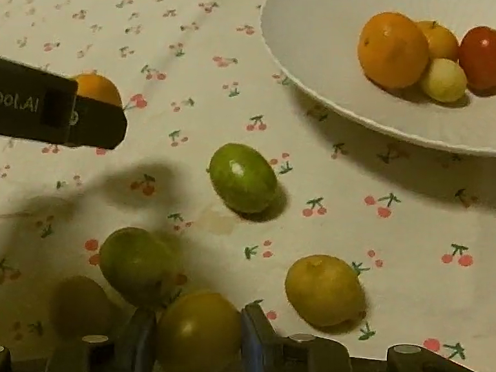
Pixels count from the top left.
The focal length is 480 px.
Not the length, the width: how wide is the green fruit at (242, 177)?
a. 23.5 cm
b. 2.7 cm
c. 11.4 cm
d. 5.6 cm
b.
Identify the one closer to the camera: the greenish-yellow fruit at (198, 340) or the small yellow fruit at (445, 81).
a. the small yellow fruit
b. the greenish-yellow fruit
b.
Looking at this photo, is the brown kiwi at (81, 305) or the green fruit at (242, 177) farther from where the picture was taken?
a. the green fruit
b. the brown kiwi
a.
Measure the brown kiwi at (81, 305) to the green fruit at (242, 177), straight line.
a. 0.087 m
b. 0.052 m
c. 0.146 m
a.
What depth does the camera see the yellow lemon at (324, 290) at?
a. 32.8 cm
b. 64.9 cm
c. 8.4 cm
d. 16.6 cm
d.
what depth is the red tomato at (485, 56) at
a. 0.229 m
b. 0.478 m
a.
